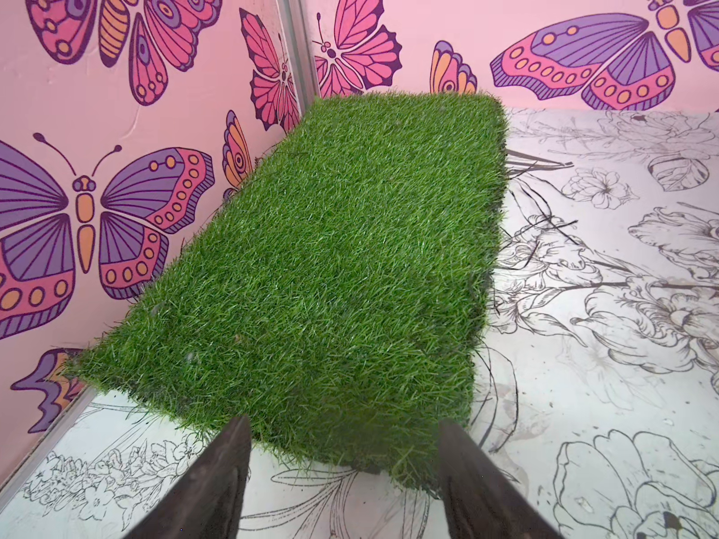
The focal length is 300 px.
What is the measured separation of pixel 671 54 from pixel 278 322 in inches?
21.21

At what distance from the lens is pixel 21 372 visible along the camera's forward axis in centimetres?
22.6

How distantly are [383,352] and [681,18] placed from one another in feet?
1.616

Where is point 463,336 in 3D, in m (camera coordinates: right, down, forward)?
(0.073, 0.044, 0.219)

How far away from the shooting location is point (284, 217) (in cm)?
32.5

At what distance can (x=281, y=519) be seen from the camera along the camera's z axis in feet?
0.552

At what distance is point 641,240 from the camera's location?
26.9cm

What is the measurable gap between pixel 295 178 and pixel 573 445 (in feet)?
1.100

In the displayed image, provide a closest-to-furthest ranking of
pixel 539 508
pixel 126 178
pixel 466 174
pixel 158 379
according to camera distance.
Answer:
pixel 539 508
pixel 158 379
pixel 126 178
pixel 466 174

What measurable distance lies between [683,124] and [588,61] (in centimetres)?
13.0

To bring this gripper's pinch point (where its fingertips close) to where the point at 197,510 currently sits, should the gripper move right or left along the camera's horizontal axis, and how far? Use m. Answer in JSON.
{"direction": "left", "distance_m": 0.027}

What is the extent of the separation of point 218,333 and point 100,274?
13.7cm

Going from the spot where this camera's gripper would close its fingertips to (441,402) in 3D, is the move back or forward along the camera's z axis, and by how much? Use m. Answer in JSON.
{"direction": "forward", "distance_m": 0.094}

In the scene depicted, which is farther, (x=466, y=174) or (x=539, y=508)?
(x=466, y=174)

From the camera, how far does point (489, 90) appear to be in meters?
0.462

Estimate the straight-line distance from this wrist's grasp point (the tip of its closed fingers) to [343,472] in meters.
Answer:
0.105

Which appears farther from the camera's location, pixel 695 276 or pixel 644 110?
pixel 644 110

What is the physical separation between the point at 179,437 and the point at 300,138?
36.0cm

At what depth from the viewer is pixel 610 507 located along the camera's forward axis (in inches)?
6.40

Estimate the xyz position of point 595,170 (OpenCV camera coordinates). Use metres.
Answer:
(0.249, -0.098, 0.331)

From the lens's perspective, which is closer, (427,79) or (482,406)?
(482,406)

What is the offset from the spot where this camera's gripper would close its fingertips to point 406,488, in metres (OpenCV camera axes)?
(0.031, 0.066, 0.077)

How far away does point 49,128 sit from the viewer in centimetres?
21.3

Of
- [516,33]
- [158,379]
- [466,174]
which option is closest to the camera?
[158,379]

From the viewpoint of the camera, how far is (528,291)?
0.247 metres

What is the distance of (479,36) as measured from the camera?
0.422 meters

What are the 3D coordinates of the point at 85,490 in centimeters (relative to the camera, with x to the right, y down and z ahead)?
(-17.2, 13.0, 18.2)
